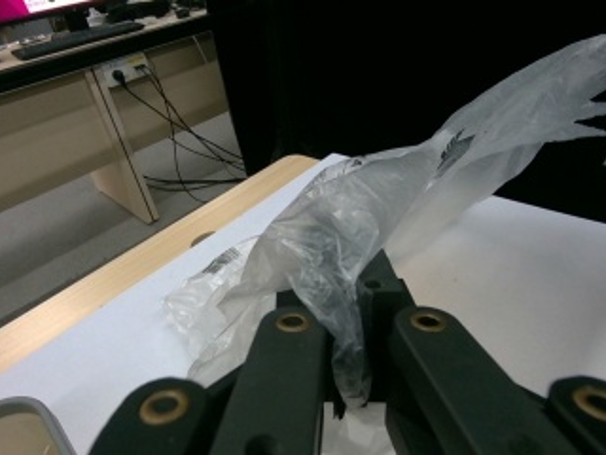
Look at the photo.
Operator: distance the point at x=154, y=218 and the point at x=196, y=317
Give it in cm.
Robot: Roughly 157.9 cm
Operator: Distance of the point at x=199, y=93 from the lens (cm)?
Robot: Roughly 175.9 cm
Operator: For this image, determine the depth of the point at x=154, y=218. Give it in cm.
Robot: Roughly 186.2 cm
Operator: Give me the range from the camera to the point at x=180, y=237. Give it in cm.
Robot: Roughly 56.6 cm
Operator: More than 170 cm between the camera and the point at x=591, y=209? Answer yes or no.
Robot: No
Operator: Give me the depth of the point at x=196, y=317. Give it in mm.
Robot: Roughly 395 mm
